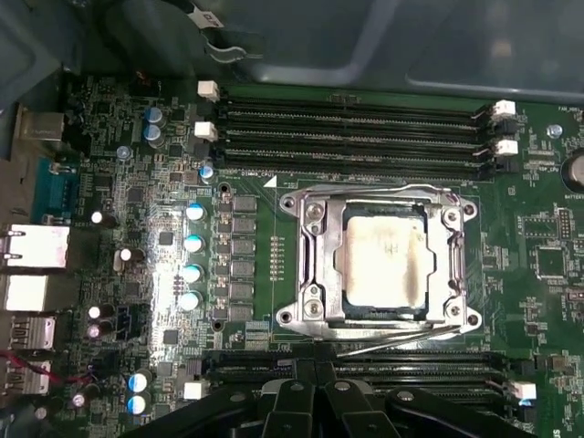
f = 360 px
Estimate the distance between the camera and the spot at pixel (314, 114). About 19.0 cm
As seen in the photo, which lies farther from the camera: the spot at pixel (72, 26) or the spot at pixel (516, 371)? The spot at pixel (516, 371)
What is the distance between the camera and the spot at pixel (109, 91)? About 18.5 cm
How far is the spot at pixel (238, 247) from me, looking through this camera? About 17.3 cm
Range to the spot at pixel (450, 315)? About 17.7 cm
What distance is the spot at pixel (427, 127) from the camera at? About 19.3 cm
